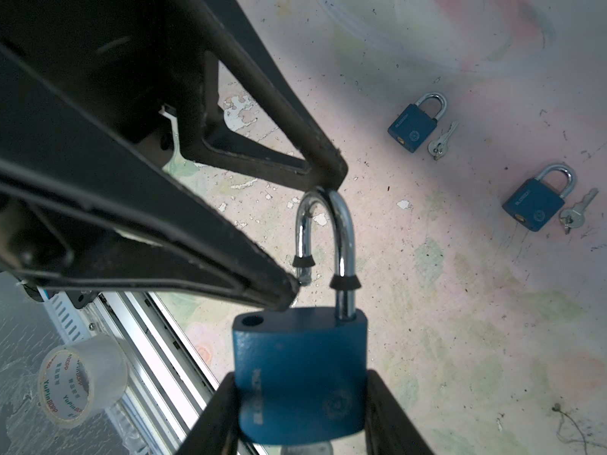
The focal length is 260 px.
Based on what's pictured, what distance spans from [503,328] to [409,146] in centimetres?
20.3

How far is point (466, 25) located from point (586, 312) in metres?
0.306

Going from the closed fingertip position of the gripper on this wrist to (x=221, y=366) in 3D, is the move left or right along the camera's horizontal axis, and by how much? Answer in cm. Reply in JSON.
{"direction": "left", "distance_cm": 10.1}

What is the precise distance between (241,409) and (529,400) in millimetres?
320

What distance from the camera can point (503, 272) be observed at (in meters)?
0.268

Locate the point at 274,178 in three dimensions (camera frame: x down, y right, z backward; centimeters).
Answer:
(-2.0, -1.3, -11.4)

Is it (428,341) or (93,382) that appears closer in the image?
(428,341)

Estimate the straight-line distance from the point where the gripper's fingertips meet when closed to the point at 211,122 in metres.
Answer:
0.103

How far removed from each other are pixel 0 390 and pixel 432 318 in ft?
2.094

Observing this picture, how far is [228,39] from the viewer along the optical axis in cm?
7.5

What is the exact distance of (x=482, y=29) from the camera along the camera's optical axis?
0.973 ft

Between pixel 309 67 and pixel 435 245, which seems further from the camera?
pixel 309 67

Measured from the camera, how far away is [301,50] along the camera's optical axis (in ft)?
1.105

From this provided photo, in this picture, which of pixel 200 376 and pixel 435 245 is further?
pixel 200 376

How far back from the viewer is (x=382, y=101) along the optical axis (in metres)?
0.310

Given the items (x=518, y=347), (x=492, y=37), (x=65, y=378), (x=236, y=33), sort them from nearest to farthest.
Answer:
(x=236, y=33) < (x=518, y=347) < (x=492, y=37) < (x=65, y=378)

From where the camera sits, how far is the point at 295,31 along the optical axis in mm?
341

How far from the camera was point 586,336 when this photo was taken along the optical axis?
0.819ft

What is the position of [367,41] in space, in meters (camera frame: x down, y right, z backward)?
(-0.210, 0.077, -0.321)

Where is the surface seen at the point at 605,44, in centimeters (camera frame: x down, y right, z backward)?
(-17.2, 30.2, -27.3)

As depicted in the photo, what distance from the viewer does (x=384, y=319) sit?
286mm

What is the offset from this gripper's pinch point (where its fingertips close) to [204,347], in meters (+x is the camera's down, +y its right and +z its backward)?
(0.092, -0.126, -0.233)

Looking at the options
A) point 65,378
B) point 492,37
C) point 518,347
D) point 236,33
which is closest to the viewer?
point 236,33

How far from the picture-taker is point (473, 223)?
0.913ft

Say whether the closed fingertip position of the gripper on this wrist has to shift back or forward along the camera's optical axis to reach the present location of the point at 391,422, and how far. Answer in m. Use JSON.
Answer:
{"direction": "back", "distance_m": 0.025}

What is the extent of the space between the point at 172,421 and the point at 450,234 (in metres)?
0.406

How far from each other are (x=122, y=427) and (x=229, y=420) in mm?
402
